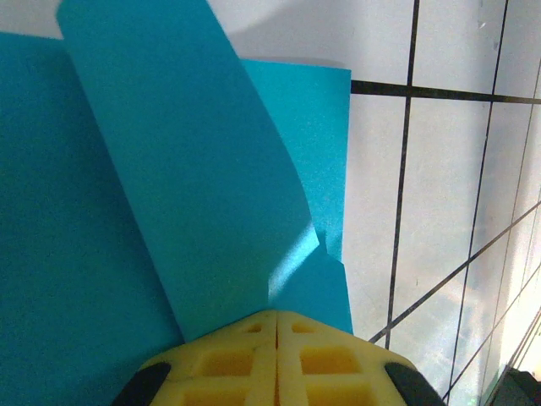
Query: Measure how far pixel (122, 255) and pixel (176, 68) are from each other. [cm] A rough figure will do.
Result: 4 centimetres
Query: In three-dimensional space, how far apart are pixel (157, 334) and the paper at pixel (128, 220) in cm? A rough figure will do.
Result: 3 centimetres
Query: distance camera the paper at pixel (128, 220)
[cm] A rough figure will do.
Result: 6 centimetres
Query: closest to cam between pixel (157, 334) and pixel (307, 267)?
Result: pixel (157, 334)
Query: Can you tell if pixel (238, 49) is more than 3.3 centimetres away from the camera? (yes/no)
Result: yes
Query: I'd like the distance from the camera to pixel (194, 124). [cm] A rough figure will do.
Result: 6 centimetres
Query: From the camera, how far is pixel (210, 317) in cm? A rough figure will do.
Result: 7 centimetres
